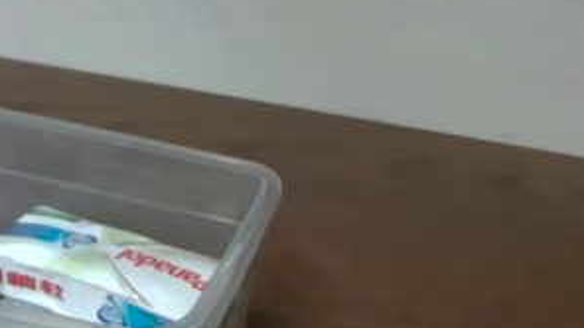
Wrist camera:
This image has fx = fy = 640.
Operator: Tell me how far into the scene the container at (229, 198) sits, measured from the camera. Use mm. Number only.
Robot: 320
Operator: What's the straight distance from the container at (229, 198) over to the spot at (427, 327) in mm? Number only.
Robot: 143
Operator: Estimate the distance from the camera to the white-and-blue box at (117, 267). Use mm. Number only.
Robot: 305
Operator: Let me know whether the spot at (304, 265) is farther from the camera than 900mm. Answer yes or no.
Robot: No.
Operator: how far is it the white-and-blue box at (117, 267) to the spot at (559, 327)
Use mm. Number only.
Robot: 260
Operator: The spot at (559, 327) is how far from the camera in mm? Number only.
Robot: 375
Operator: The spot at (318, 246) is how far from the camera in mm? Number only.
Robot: 431
